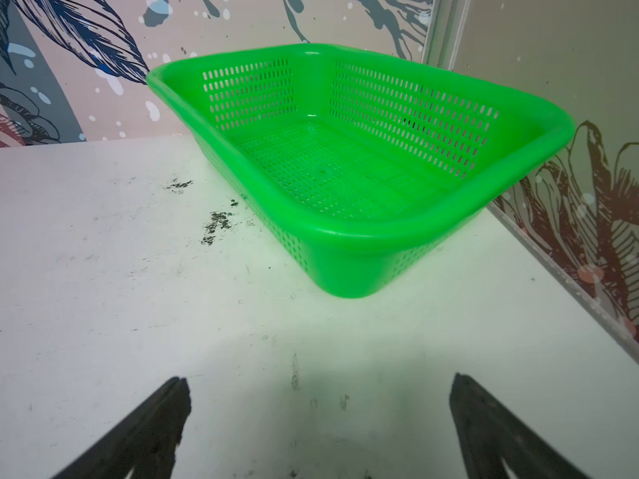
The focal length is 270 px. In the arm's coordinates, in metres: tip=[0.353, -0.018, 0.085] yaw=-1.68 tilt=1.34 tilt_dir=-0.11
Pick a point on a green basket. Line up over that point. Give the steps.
Green basket: at (363, 147)
Where the gripper would land: (321, 453)
Error right in the image ≈ 0.058 m
Error up in the image ≈ 0.321 m
Image right, in the arm's axes = (cos(yaw), sin(yaw)) = (cos(-1.68), sin(-1.68)) = (-0.109, -0.994)
Image up, in the arm's axes = (-sin(yaw), cos(yaw)) = (0.994, -0.109)
Move = error right · image right + error up · image up = 0.058 · (-0.109, -0.994) + 0.321 · (0.994, -0.109) = (0.313, -0.093) m
Target = tip + move = (0.353, -0.018) + (0.313, -0.093) = (0.666, -0.111) m
Distance to move = √(0.313² + (-0.093)²) = 0.327 m
Lined up to begin with (within 0.02 m)? 0.327 ≥ 0.02, so no
